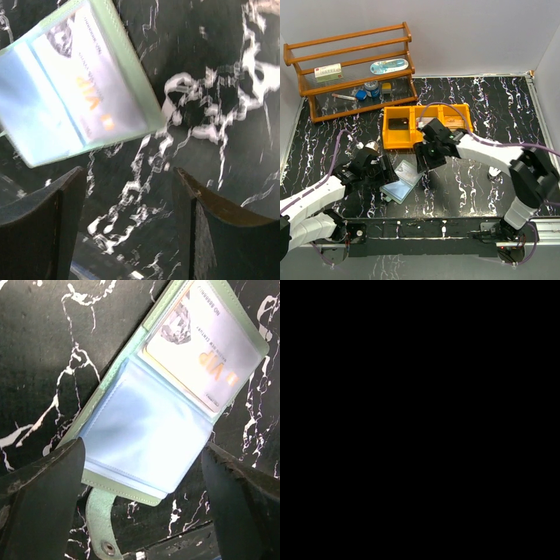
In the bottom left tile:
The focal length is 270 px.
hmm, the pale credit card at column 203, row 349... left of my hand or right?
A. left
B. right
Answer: B
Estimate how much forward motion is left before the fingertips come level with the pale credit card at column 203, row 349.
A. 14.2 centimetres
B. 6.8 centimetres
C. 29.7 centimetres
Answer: B
